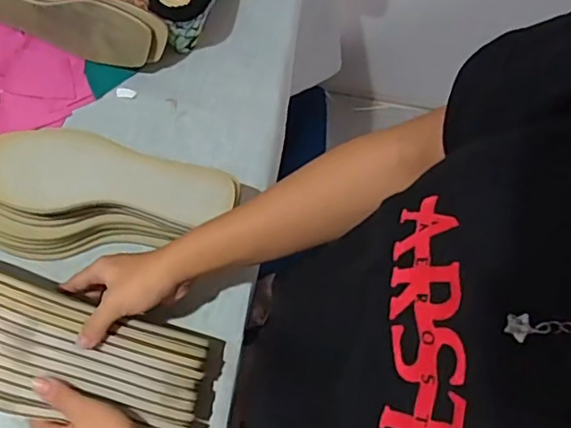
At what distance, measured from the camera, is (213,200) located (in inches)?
19.45

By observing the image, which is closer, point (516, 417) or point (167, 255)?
point (516, 417)

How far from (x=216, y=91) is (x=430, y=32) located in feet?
2.507

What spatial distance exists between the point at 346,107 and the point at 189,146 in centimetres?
94.9

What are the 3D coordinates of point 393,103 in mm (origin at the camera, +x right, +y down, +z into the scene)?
(265, -290, 1495)

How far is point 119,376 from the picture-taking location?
47.8 cm

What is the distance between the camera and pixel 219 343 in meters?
0.559

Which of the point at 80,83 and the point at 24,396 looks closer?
the point at 24,396

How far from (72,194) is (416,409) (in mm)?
364

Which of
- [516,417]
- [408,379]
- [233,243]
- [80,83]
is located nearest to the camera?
[516,417]

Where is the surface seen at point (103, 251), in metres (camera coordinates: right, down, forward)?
(-0.189, 0.037, 0.563)

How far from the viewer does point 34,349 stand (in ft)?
1.504

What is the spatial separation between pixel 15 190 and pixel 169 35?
246 mm

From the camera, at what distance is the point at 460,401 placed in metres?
0.225

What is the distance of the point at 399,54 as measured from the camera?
1319 millimetres

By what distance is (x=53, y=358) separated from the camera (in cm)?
46.2

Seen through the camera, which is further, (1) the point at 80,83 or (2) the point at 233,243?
(1) the point at 80,83

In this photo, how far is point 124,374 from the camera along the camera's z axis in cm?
47.9

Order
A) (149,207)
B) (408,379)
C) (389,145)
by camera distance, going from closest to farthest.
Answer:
1. (408,379)
2. (389,145)
3. (149,207)

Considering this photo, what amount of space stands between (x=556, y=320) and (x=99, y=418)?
35.9 centimetres

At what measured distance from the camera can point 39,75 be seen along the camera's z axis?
60.3 centimetres

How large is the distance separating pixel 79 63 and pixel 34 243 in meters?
0.223

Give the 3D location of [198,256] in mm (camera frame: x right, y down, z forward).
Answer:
(-74, 33, 459)
